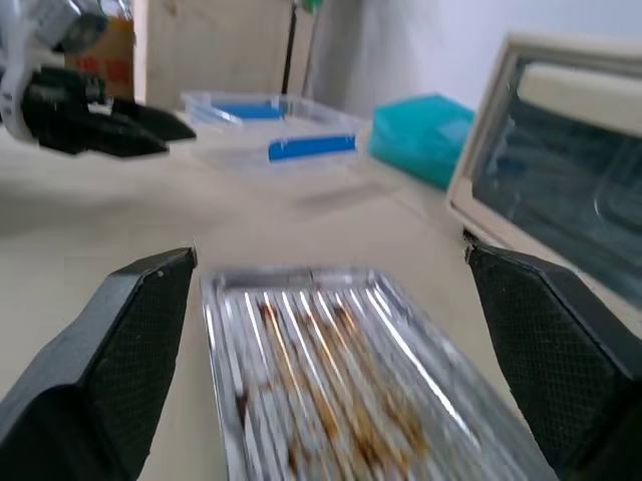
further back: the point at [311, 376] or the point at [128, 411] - the point at [311, 376]
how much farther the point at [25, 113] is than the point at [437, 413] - 2.5 in
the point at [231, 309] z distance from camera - 9.5 in
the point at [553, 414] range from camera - 2.7 in
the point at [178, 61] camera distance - 36.3 in
